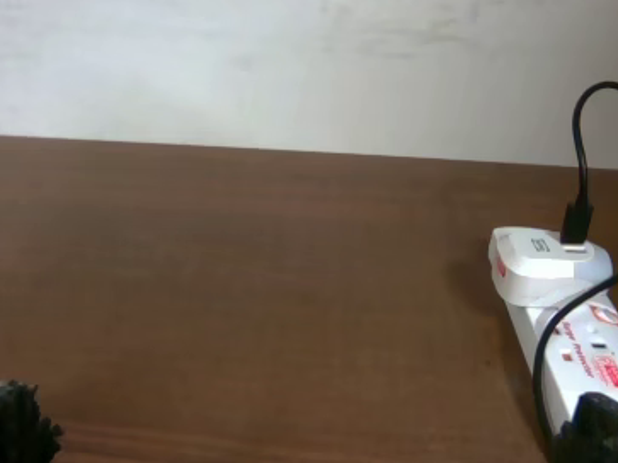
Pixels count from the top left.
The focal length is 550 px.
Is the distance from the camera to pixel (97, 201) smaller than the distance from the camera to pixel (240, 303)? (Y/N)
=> N
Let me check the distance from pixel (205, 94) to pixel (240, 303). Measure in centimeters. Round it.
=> 30 cm
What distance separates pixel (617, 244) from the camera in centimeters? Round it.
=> 48 cm
